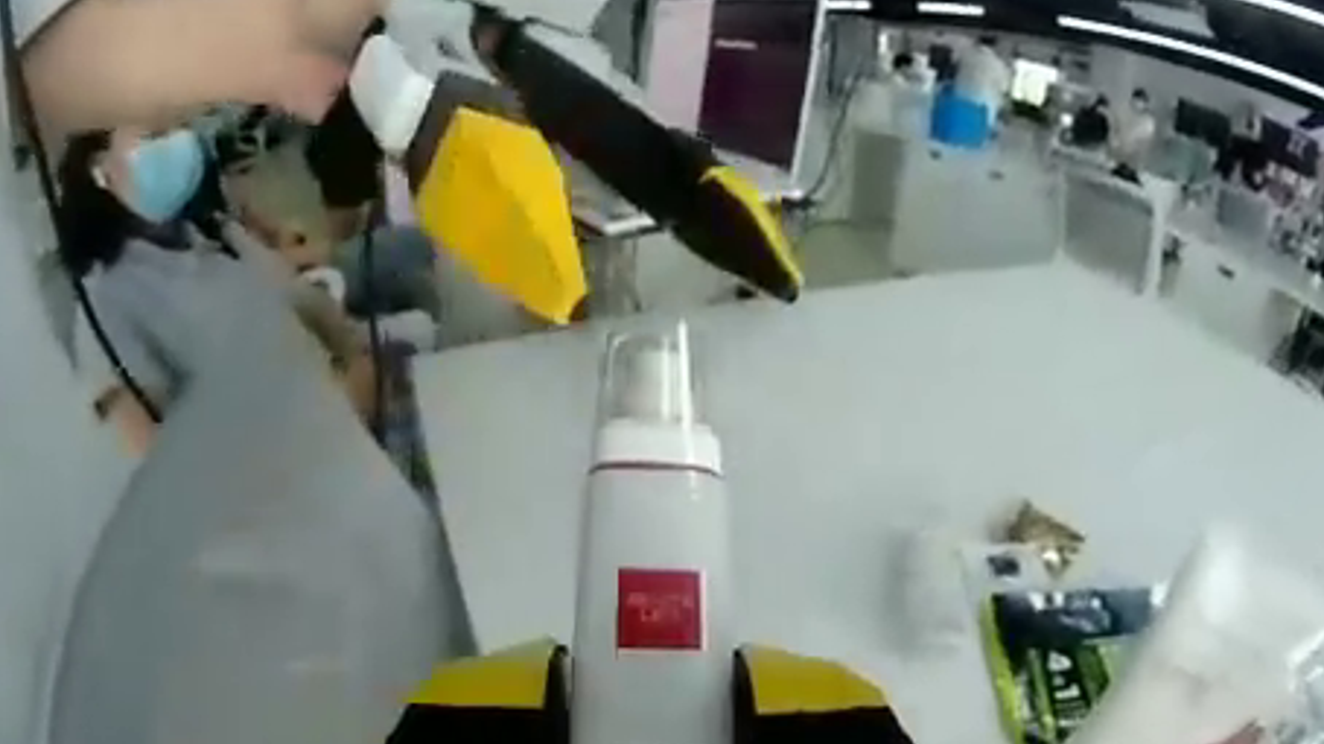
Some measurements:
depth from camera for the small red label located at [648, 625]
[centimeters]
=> 10
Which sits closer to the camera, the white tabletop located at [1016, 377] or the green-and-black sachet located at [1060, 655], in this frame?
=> green-and-black sachet
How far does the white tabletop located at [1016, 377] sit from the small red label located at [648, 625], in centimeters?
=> 63
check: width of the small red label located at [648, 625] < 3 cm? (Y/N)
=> Y.
